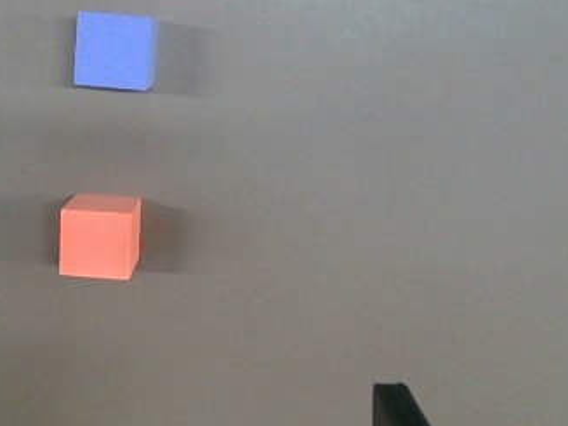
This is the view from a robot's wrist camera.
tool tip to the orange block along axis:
41 cm
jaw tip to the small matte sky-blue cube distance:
42 cm
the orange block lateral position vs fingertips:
9 cm left
